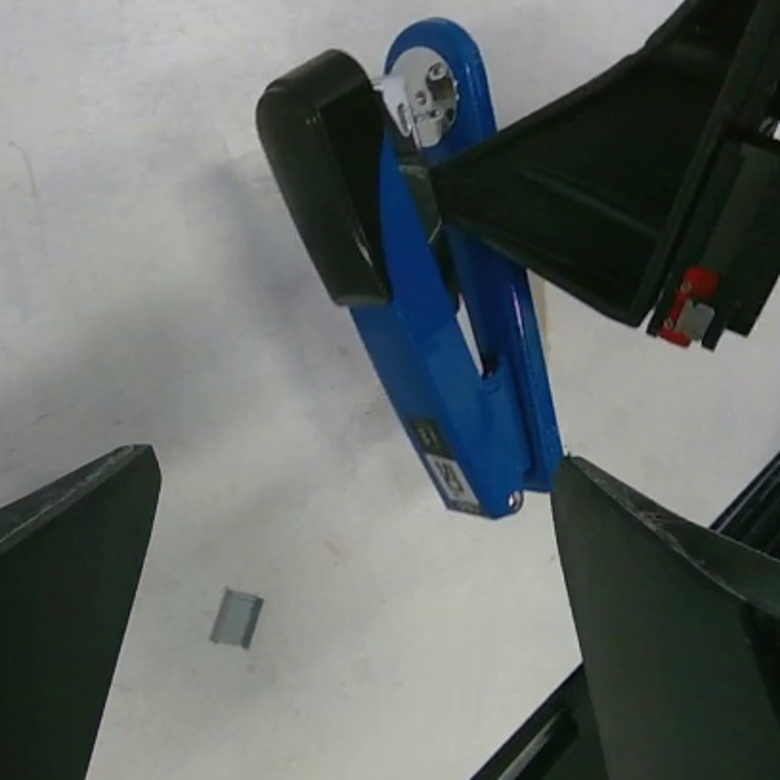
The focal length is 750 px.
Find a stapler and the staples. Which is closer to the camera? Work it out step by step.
Stapler: pixel (452, 366), depth ≈ 22.1 cm
Staples: pixel (238, 618), depth ≈ 26.5 cm
Depths: 22.1 < 26.5
Closer: stapler
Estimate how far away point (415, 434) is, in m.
0.23
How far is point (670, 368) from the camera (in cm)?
41.5
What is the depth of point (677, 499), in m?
0.41
